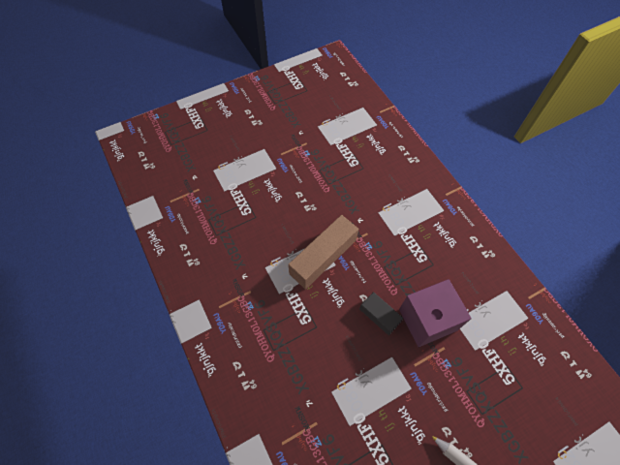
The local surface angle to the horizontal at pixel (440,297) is 0°.
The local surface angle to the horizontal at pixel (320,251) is 0°.
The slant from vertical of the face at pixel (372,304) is 90°.
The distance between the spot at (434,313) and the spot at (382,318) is 0.072 m.
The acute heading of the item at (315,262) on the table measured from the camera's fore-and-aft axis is 44°.
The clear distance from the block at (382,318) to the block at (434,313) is 0.006 m.
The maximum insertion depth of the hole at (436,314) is 0.006 m.
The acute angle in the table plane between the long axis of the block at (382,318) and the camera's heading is 46°.
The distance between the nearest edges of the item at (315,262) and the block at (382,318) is 0.077 m.
